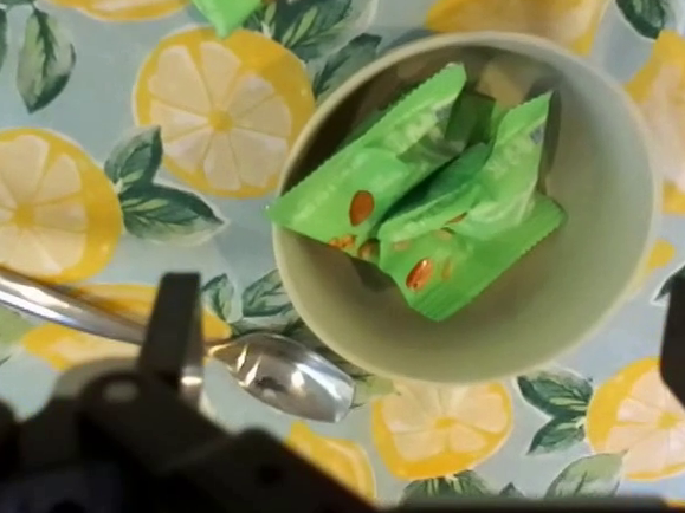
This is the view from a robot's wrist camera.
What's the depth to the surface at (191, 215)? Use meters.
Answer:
I'd estimate 0.385 meters.
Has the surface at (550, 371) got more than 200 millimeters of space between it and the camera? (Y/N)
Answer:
Y.
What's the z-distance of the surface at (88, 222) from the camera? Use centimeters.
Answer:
It's about 38.2 centimeters away.
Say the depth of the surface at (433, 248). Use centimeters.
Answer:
The surface at (433, 248) sits about 35.7 centimeters away.
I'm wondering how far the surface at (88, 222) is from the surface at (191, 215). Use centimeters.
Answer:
roughly 4.6 centimeters
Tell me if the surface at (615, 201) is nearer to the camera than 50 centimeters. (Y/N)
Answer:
Y.
